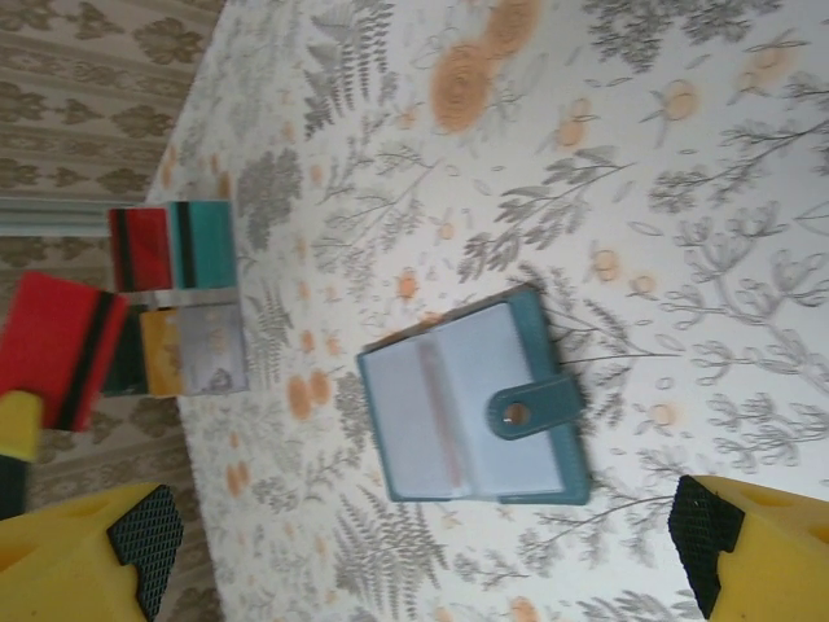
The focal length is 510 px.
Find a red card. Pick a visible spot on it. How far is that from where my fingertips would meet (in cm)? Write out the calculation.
Where the fingertips would meet: pixel (424, 503), depth ≈ 9.3 cm
Red card: pixel (61, 331), depth ≈ 28.9 cm
Forward = object depth - fingertip depth = 28.9 - 9.3 = 19.6 cm
Right of the fingertips ≈ -20.8 cm
Down from the fingertips ≈ -2.4 cm
Distance = sqrt(forward^2 + right^2 + down^2) = sqrt(19.6^2 + (-20.8)^2 + (-2.4)^2) = 28.7 cm
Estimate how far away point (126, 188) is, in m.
0.768
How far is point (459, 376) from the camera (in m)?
0.281
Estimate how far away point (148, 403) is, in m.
0.749
